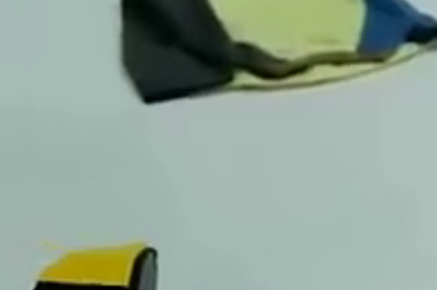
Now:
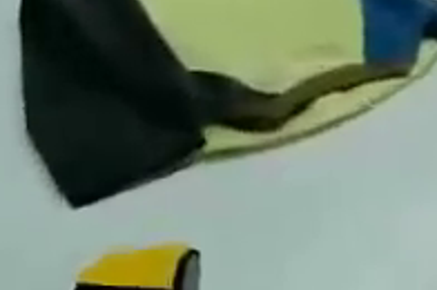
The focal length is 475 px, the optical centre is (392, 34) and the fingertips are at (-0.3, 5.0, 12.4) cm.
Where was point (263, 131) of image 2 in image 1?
[272, 78]
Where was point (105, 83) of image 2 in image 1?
[178, 44]
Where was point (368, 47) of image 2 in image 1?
[361, 42]
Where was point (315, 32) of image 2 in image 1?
[325, 28]
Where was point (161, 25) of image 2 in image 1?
[221, 14]
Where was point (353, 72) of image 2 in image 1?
[344, 55]
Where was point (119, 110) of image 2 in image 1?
[184, 59]
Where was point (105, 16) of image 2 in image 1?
[185, 5]
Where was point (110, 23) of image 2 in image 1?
[187, 10]
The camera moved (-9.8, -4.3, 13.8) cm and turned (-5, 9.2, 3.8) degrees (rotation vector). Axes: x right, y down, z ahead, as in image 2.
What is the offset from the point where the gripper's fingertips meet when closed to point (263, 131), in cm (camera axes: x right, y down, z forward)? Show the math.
Match in image 1: (272, 78)
Lens distortion: small
Without the rotation = (272, 78) rotated by (5, -9.2, -3.8) degrees = (190, 49)
Parallax in y = 49 - 131 = -82 px
Pixels from centre = 49 - 34 = 15 px
Depth = (focal length * move down - pixels from centre * move ahead) / parallax = (475 * (-4.3) - 15 * 13.8) / (-82) = (-2042.5 - 207) / (-82) = -2249.5 / (-82) = 27.4 cm
Right of the camera ~ -7.8 cm
Down from the camera ~ 5.8 cm
From the fingertips = (right, down, depth) - fingertips = (-7.8, 5.8, 27.4) - (-0.3, 5.0, 12.4) = (-7.5, 0.8, 15.0) cm
Would the fingertips close on that exact spot? no
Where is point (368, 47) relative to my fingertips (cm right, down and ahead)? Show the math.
Match in image 1: (361, 42)
Lens distortion: small
Without the rotation = (361, 42) rotated by (5, -9.2, -3.8) degrees = (282, 5)
Parallax in x = 282 - 368 = -86 px
Pixels from centre = 282 - 392 = -110 px
Depth = (focal length * move right - pixels from centre * move ahead) / parallax = (475 * (-9.8) - (-110) * 13.8) / (-86) = (-4655 - (-1518)) / (-86) = -3137 / (-86) = 36.5 cm
Right of the camera = (x - centre x) * depth / focal length = (368 - 392) * 36.5 / 475 = -1.8 cm
Down from the camera = (y - centre y) * depth / focal length = (47 - 34) * 36.5 / 475 = 1.0 cm
From the fingertips = (right, down, depth) - fingertips = (-1.8, 1.0, 36.5) - (-0.3, 5.0, 12.4) = (-1.5, -4.0, 24.1) cm
Would the fingertips close on that exact spot? no
